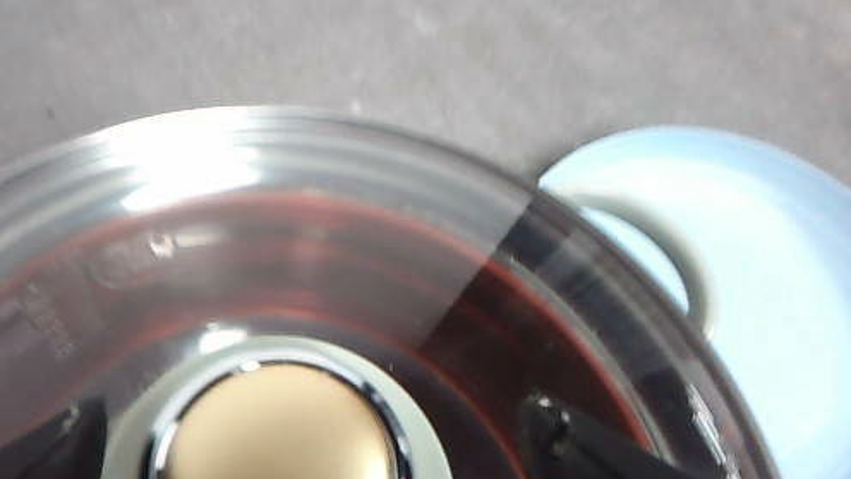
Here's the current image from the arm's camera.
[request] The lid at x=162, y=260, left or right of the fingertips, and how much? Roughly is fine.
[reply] left 5 cm
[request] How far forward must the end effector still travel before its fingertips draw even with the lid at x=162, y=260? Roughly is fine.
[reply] 10 cm
